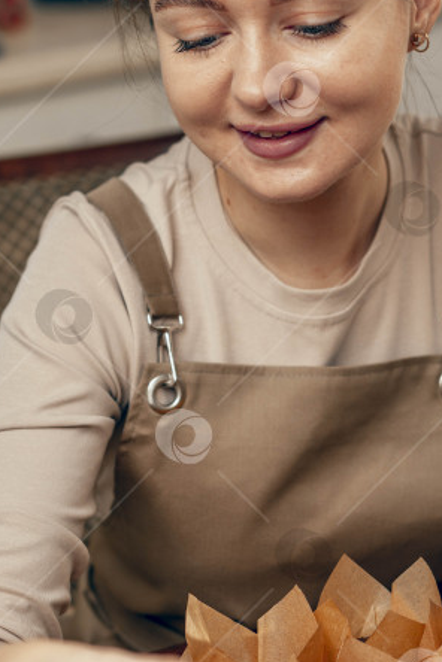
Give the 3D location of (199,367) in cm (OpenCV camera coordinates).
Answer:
(-2, 3, 106)

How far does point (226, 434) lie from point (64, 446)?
0.14 metres

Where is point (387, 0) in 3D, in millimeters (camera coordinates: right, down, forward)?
(120, -239, 982)

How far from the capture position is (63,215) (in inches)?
43.7

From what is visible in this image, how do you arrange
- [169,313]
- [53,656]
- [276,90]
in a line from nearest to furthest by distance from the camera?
1. [53,656]
2. [276,90]
3. [169,313]

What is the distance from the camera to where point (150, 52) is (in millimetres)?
1732

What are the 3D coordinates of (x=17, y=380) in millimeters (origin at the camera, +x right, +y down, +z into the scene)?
(-148, 36, 995)

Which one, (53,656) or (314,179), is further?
(314,179)

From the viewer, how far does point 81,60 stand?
190cm

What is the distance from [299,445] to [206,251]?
0.59ft

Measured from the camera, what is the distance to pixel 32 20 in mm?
2183

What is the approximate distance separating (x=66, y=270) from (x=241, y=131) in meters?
0.19

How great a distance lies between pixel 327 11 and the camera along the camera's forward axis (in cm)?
92

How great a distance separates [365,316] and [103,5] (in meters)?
1.28

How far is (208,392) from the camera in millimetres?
1055

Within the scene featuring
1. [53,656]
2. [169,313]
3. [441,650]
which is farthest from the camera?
[169,313]

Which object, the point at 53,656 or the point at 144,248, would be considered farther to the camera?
the point at 144,248

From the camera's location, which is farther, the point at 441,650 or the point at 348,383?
the point at 348,383

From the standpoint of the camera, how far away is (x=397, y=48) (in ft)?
3.27

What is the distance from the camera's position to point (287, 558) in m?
1.08

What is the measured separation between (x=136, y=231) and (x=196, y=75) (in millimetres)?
182

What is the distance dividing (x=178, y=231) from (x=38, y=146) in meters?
0.84

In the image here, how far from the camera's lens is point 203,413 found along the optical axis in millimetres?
1055
